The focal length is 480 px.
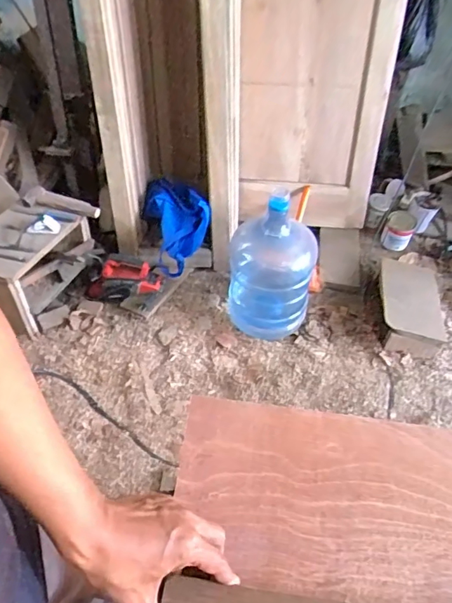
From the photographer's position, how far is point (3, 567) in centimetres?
28.0

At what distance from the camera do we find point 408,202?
6.098ft

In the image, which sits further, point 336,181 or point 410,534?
point 336,181

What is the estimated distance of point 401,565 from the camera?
1.585ft

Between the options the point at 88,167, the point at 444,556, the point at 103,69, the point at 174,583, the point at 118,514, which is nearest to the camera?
the point at 118,514

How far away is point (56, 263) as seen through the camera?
1.691 metres

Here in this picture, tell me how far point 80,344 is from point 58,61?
3.736 ft

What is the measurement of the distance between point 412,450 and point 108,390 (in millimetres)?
1149

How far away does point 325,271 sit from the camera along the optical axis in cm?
179.3

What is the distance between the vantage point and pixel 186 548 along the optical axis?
0.406 meters

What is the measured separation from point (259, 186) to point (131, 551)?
1.620 m

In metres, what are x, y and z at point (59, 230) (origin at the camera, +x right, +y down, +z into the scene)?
(-0.551, -0.236, 1.584)

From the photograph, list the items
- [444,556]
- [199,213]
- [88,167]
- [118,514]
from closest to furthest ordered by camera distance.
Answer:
[118,514]
[444,556]
[199,213]
[88,167]

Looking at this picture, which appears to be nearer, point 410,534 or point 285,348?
point 410,534

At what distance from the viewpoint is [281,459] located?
21.55 inches

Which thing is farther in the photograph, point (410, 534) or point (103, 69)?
point (103, 69)

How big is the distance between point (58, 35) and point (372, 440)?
191.0cm

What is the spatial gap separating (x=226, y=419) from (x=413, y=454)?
222 millimetres

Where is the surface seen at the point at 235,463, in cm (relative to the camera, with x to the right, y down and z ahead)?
(1.0, 18.2, 54.1)

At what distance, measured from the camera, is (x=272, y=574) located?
0.472 metres

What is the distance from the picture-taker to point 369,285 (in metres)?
1.789

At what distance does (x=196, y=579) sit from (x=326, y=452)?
198mm

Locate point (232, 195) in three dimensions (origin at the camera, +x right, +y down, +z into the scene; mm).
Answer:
(22, -394, 1776)
